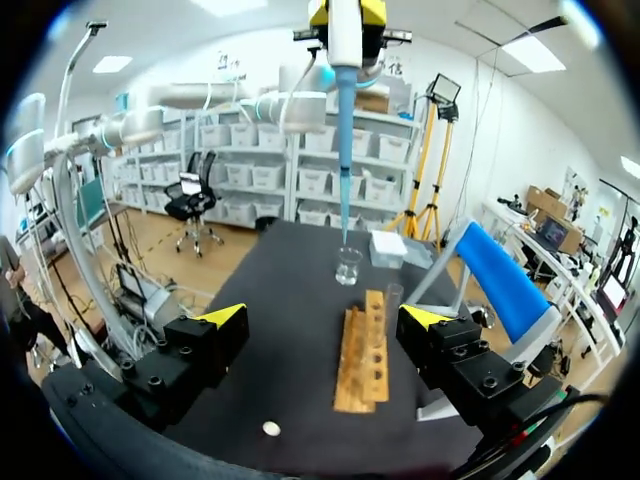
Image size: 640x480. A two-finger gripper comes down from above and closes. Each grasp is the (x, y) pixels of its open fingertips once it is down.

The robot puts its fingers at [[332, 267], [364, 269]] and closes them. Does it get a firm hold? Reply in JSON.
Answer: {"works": true}

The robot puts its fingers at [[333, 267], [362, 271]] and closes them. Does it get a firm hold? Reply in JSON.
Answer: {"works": true}

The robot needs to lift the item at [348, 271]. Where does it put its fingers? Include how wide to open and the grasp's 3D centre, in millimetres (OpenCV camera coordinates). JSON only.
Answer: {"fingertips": [[333, 261], [363, 266]], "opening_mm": 83, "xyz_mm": [66, 84, 567]}

